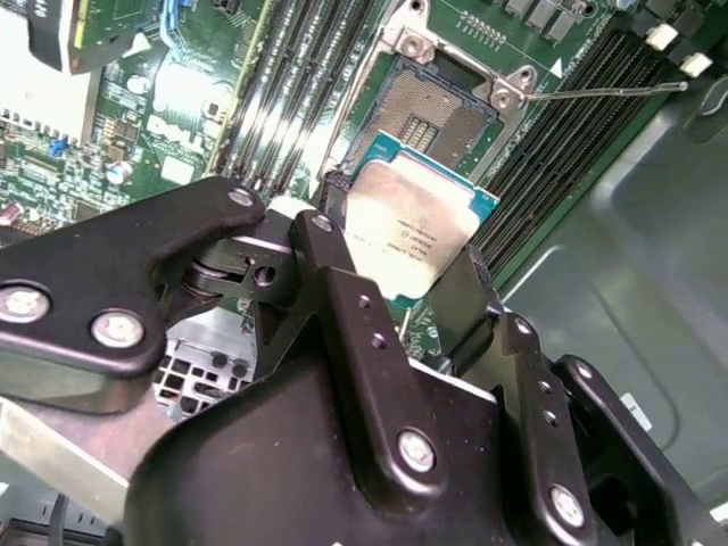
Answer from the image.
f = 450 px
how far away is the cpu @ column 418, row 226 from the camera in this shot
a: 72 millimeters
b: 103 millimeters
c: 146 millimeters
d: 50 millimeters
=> c
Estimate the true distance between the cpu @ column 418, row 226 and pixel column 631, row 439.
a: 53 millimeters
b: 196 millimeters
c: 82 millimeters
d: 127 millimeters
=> c
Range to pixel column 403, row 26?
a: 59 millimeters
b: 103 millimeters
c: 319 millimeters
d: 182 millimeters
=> d
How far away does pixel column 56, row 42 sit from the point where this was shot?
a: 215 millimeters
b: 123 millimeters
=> b
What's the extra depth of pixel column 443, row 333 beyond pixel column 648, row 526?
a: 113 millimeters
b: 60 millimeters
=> b
